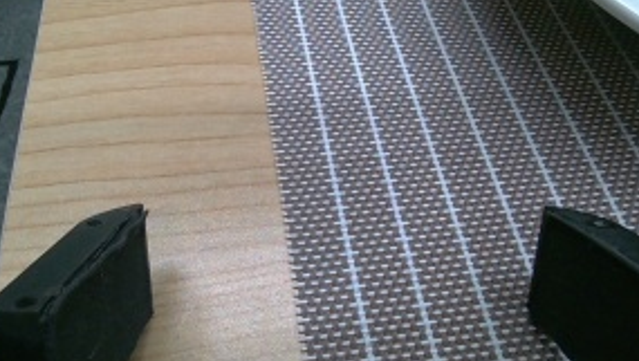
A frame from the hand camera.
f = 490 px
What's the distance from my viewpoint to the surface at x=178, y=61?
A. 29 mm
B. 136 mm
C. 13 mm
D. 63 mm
B. 136 mm
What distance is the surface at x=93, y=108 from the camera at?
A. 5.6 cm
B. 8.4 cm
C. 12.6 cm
C. 12.6 cm
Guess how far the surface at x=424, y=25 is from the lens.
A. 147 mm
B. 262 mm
A. 147 mm
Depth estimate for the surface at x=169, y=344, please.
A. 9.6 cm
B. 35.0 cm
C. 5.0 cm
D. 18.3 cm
A. 9.6 cm
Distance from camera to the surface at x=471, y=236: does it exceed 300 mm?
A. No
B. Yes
A. No
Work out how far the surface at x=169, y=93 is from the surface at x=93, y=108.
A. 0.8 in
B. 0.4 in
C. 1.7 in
A. 0.8 in
